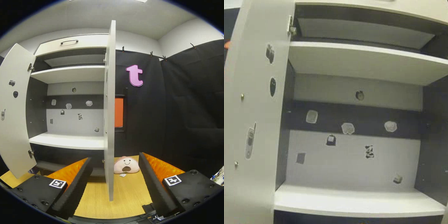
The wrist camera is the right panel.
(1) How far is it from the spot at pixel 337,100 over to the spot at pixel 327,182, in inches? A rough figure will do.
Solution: 13
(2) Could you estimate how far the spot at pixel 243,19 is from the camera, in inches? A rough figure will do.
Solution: 9
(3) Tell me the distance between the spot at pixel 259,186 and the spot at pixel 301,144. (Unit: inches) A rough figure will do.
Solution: 16
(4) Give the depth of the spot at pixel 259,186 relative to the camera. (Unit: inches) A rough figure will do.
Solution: 12
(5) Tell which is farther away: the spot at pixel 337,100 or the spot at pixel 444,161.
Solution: spot at pixel 337,100
